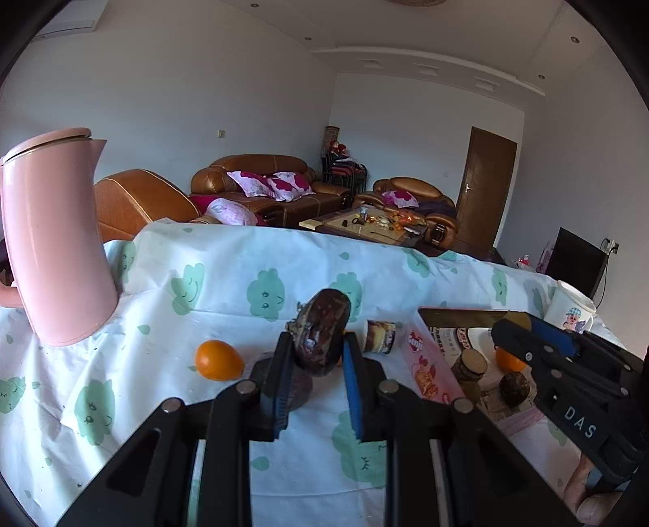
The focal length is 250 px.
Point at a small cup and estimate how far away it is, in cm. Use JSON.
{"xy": [379, 336], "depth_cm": 22.8}
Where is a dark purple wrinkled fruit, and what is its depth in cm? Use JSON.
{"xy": [322, 336], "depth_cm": 10.4}
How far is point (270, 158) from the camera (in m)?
2.892
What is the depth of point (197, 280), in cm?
26.2
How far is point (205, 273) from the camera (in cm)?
26.5
